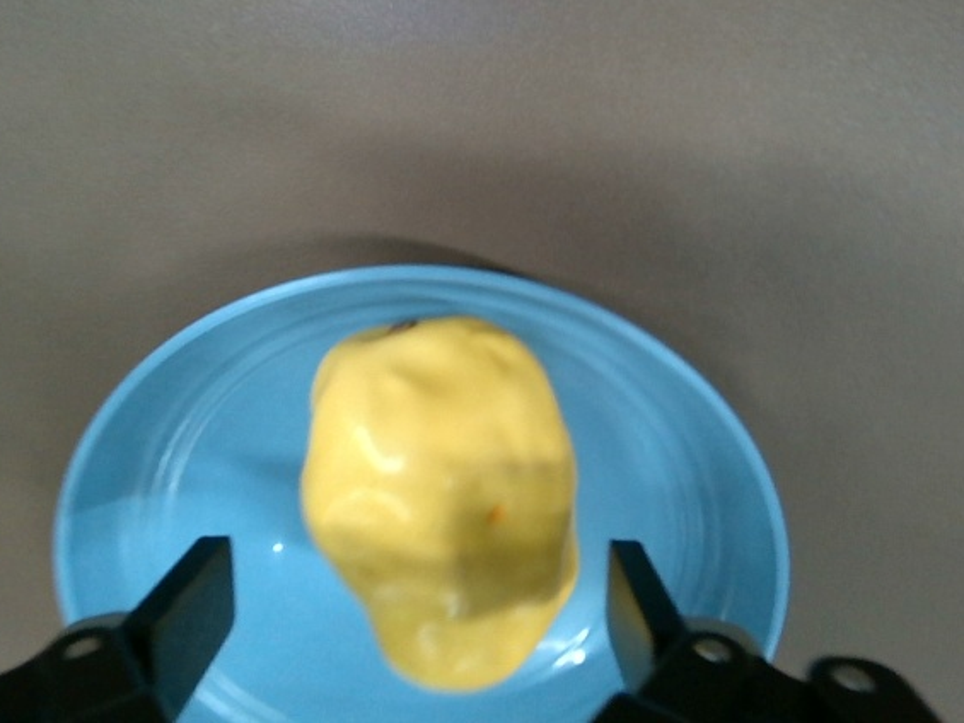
> What's the left-right separation from the fingertips to the potato?
0.5 centimeters right
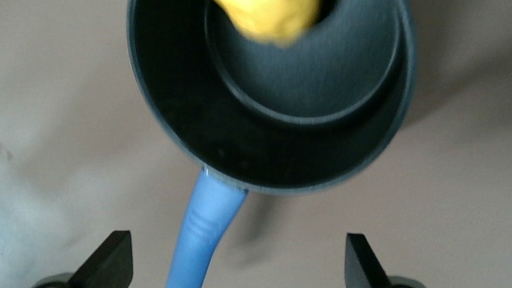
> What's the left-right separation from the fingertips to the handle at <203, 244>?
3.8 centimeters left
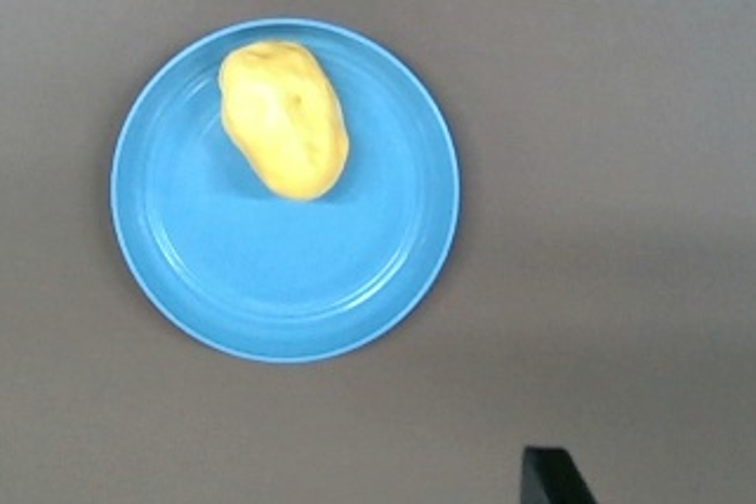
> What's the left-right separation from the fingertips to the plate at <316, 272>?
1.1 centimeters right
